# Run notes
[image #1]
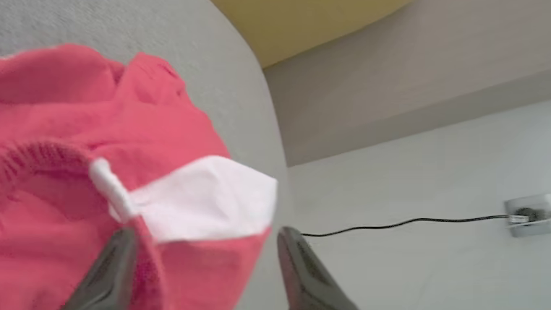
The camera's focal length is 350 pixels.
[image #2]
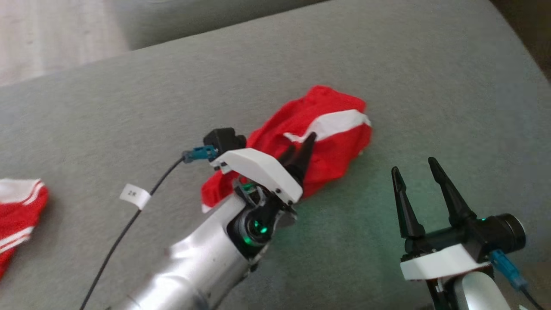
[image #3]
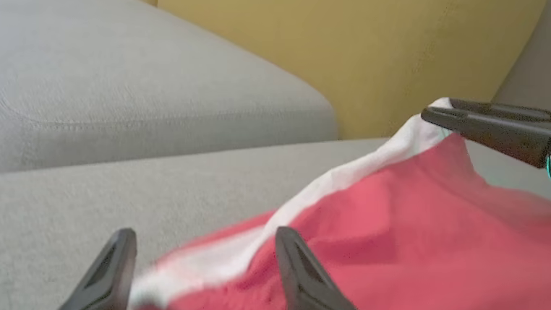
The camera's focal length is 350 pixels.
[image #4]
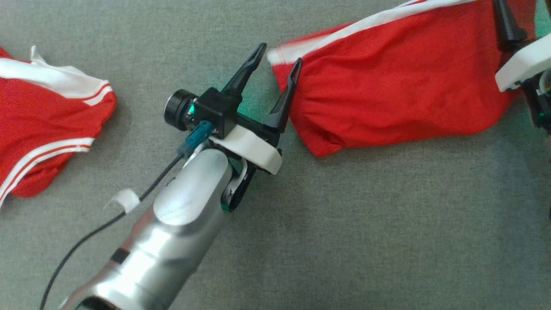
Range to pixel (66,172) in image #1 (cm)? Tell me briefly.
13.3 cm.

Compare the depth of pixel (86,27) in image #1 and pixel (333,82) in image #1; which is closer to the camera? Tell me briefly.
Pixel (86,27) in image #1, I think.

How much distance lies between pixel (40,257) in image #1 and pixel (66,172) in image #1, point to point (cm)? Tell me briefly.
They're about 3.7 cm apart.

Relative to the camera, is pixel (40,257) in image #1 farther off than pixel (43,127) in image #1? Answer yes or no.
No.

